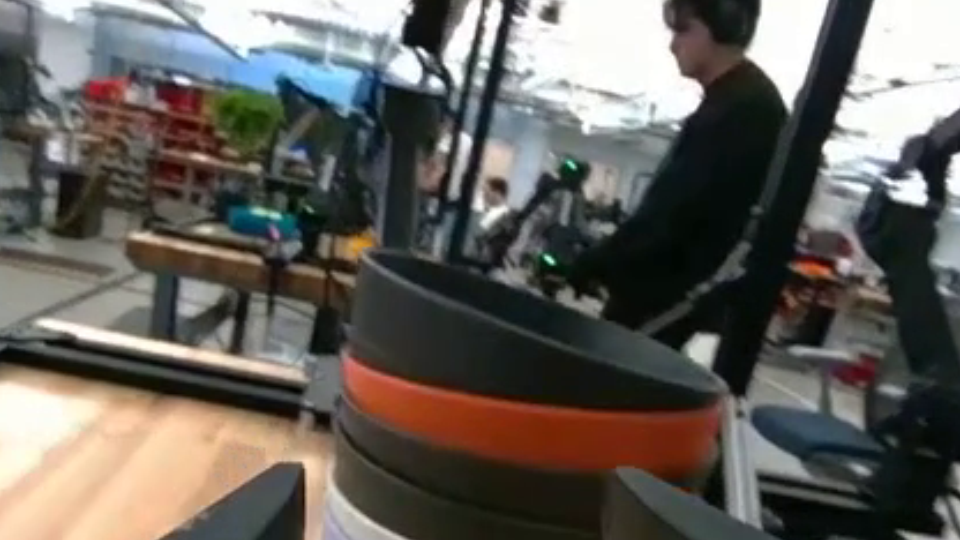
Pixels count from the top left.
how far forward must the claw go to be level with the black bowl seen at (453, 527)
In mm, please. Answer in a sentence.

The axial distance from the jaws to the black bowl seen at (453, 527) is 120 mm.

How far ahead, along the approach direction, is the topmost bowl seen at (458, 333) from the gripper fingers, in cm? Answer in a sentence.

In the pointing direction, the distance still to close between the jaws and the topmost bowl seen at (458, 333) is 13.0 cm.

